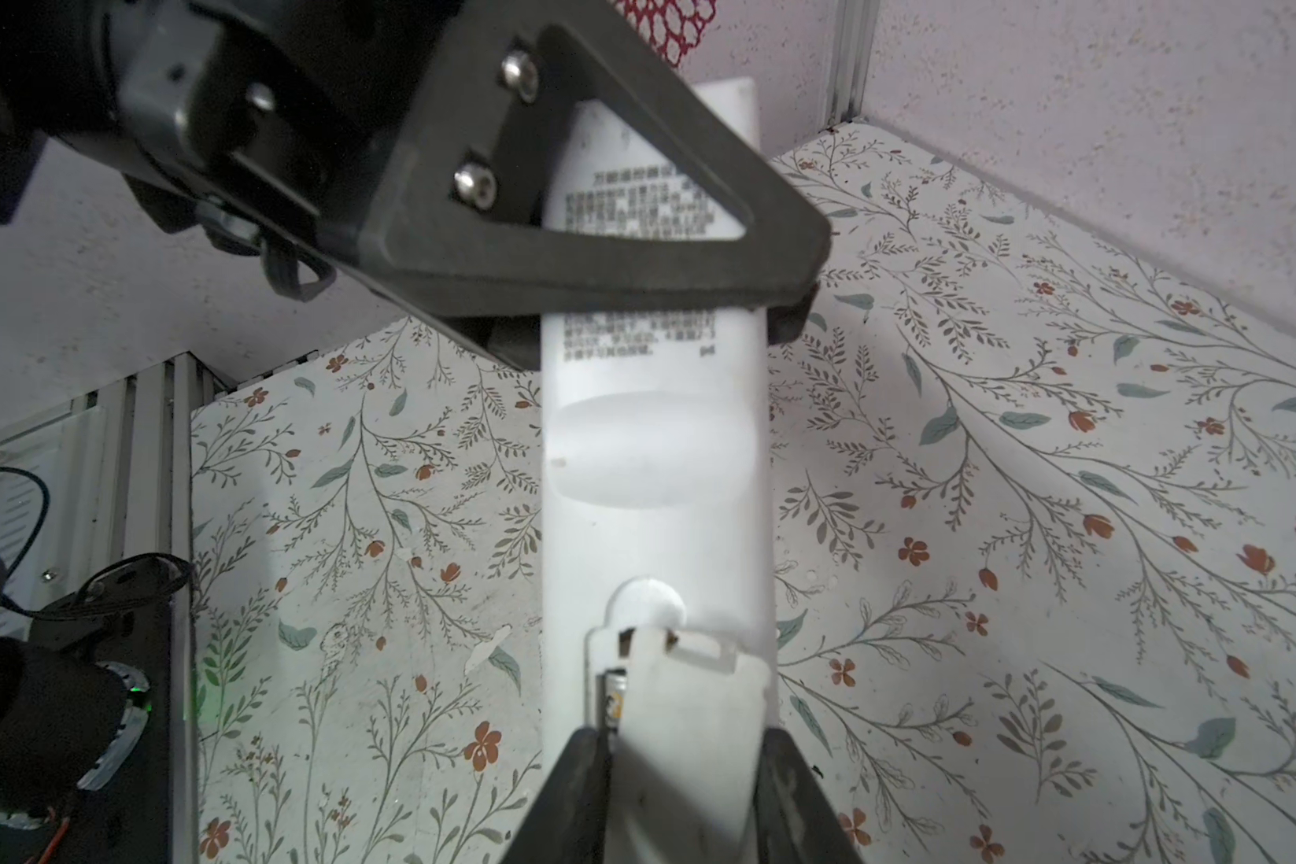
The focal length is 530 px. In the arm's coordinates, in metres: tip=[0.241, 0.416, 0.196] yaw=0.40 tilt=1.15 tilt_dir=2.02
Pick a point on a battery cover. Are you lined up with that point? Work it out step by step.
Battery cover: at (696, 705)
Where the gripper would land if lowered vertically: (675, 761)
Error right in the picture ≈ 0.005 m
Error up in the picture ≈ 0.006 m
Picture right, in the arm's axes = (cos(yaw), sin(yaw)) = (cos(0.40), sin(0.40)) = (0.921, 0.389)
Picture up, in the arm's axes = (-sin(yaw), cos(yaw)) = (-0.389, 0.921)
Move = error right × picture right + error up × picture up = 0.005 × (0.921, 0.389) + 0.006 × (-0.389, 0.921) = (0.002, 0.007) m
New position = tip + move = (0.241, 0.416) + (0.002, 0.007) = (0.243, 0.423) m
Length of the move = √(0.002² + 0.007²) = 0.007 m
Lined up (within 0.02 m)? 0.007 < 0.02, so yes
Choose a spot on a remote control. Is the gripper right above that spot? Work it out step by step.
Remote control: at (655, 491)
Where the gripper would land if lowered vertically: (675, 761)
Error right in the picture ≈ -0.001 m
Error up in the picture ≈ 0.038 m
Picture right, in the arm's axes = (cos(yaw), sin(yaw)) = (cos(0.40), sin(0.40)) = (0.921, 0.389)
Picture up, in the arm's axes = (-sin(yaw), cos(yaw)) = (-0.389, 0.921)
Move = error right × picture right + error up × picture up = -0.001 × (0.921, 0.389) + 0.038 × (-0.389, 0.921) = (-0.016, 0.035) m
New position = tip + move = (0.241, 0.416) + (-0.016, 0.035) = (0.225, 0.451) m
Length of the move = √((-0.016)² + 0.035²) = 0.038 m
Lined up (within 0.02 m)? 0.038 ≥ 0.02, so no
